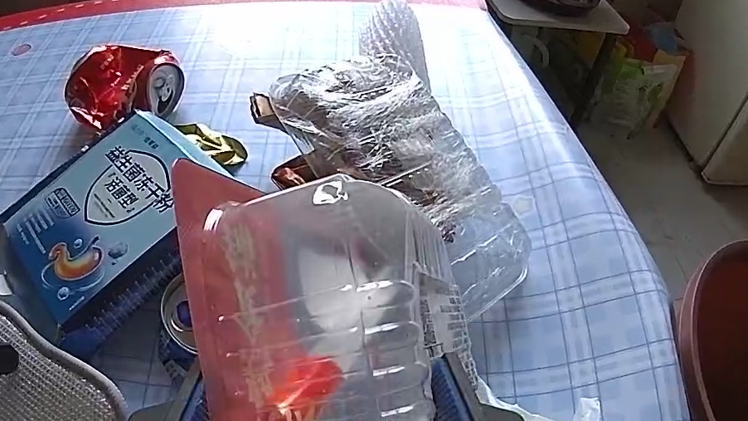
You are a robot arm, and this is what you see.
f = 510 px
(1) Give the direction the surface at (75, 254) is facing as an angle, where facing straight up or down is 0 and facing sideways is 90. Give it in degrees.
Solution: 1
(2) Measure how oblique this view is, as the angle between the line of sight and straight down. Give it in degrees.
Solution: 38
